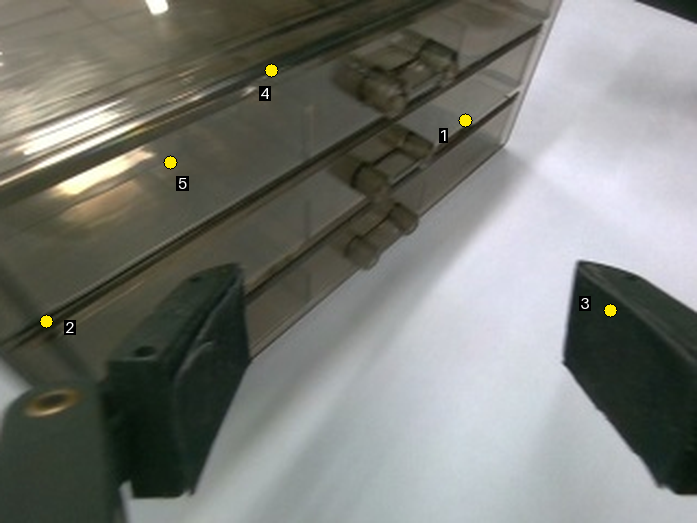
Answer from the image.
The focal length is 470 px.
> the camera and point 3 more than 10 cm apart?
No
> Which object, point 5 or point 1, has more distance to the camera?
Point 1
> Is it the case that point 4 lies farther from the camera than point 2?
Yes
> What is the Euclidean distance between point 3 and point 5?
About 8.2 cm
